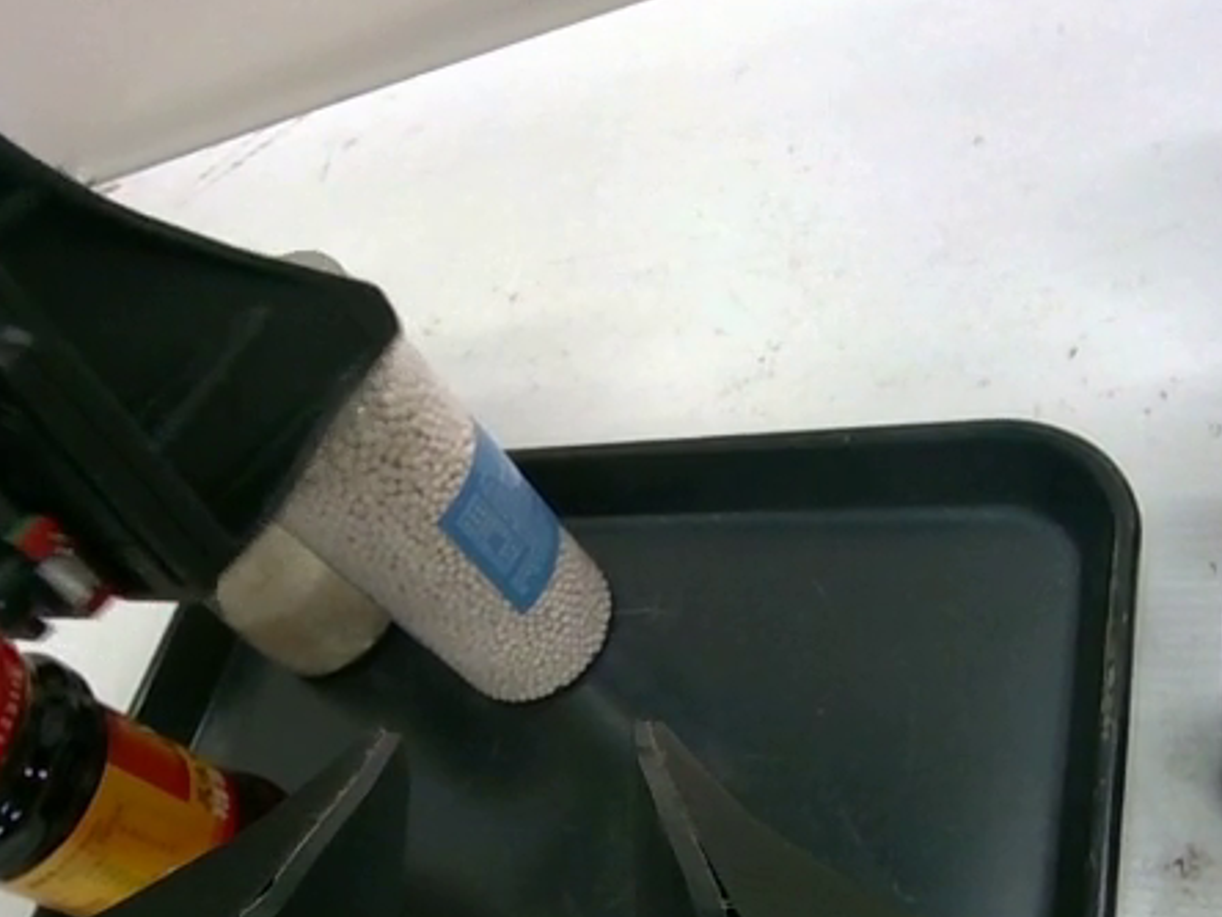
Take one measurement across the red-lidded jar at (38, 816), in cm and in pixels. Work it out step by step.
Real size ≈ 5.6 cm
Edge pixels: (10, 887), (90, 688)
Size in the image = √((90 - 10)² + (887 - 688)²) = 214 px
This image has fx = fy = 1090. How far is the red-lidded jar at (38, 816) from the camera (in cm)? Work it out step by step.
Depth = focal length × real size / size in the image = 1090 × 5.6 / 214 = 28.5 cm
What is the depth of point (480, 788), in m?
0.35
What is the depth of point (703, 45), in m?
0.51
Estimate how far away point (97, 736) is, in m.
0.30
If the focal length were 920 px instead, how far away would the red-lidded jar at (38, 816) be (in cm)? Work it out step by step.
Depth = focal length × real size / size in the image = 920 × 5.6 / 214 = 24.1 cm
